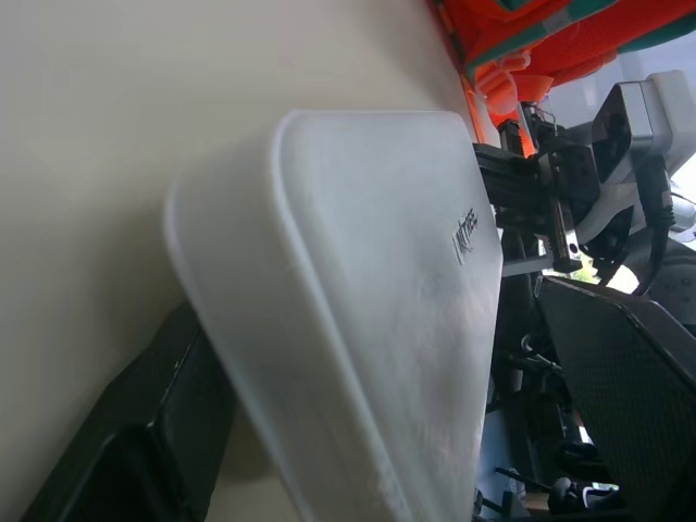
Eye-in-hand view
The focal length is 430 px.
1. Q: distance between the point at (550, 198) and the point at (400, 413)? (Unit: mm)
211
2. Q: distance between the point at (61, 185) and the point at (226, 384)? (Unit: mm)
44
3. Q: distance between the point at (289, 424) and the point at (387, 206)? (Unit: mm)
44
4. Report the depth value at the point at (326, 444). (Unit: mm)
63
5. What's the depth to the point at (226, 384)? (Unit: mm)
77
